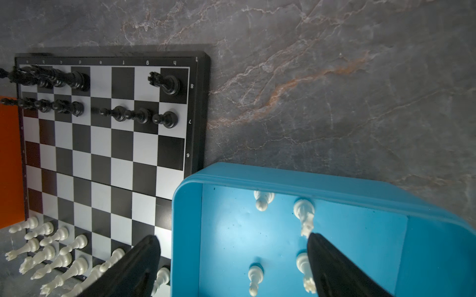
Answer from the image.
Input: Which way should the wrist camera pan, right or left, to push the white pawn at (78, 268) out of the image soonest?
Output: right
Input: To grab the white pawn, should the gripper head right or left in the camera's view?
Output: left
